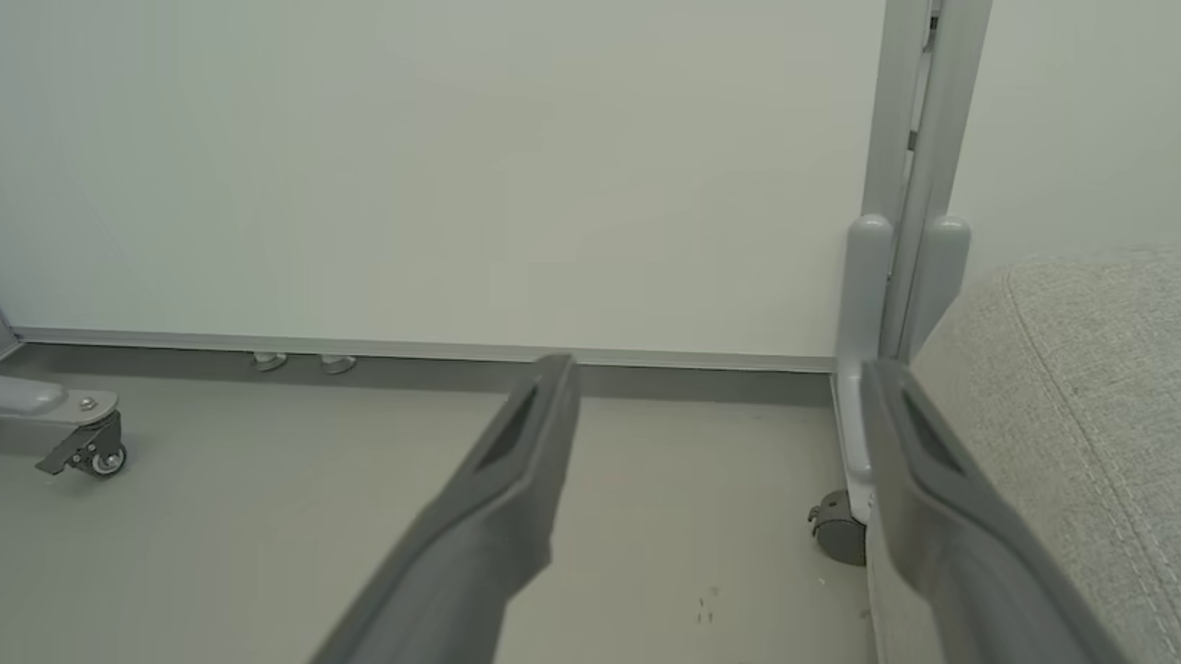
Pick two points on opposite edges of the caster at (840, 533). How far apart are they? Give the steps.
Physical size ≈ 5.9 cm
Edges: (822, 501), (857, 564)
Size in the image = √((857 − 822)² + (564 − 501)²) = 72 px
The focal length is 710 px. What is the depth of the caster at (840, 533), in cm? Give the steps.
Distance = focal length × physical size / size in the image = 710 × 5.9 / 72 = 58.2 cm
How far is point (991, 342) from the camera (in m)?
0.337
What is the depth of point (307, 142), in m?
0.634
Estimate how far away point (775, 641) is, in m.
0.537
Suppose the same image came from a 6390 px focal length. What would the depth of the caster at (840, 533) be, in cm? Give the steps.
Distance = focal length × physical size / size in the image = 6390 × 5.9 / 72 = 523.6 cm
